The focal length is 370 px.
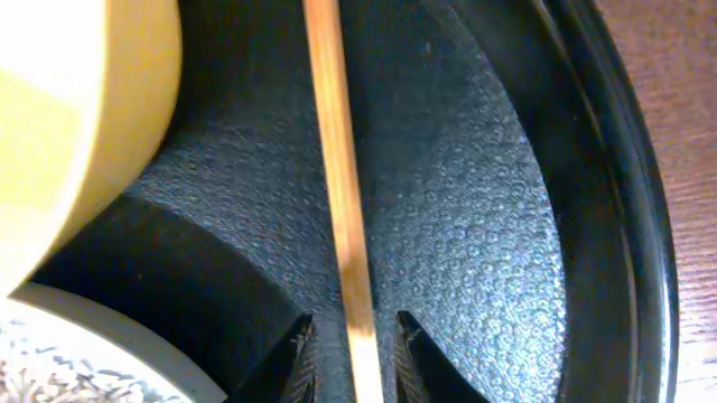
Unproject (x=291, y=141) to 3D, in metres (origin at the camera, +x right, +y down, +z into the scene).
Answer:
(-0.018, -0.017, 0.100)

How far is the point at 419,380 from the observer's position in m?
0.062

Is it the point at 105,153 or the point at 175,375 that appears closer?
the point at 105,153

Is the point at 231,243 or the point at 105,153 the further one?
the point at 231,243

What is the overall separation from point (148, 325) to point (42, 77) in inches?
2.96

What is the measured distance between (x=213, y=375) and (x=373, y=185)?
0.263ft

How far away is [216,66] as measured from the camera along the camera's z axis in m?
0.096

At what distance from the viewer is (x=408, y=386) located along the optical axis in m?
0.075

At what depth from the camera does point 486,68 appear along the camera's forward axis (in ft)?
0.311

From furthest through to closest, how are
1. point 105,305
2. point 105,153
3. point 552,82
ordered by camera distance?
point 105,305
point 552,82
point 105,153

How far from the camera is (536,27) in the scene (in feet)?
0.287

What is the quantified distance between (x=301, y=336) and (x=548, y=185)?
77 mm

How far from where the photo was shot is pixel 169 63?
88 mm

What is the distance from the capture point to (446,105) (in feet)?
0.318

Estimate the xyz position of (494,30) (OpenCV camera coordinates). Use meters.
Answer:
(0.034, -0.044, 0.091)

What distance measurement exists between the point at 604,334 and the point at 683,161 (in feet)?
0.180

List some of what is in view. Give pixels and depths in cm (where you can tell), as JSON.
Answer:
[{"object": "bowl", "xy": [67, 101]}, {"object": "chopstick", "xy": [335, 168], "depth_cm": 9.7}]

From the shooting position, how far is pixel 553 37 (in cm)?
8.7
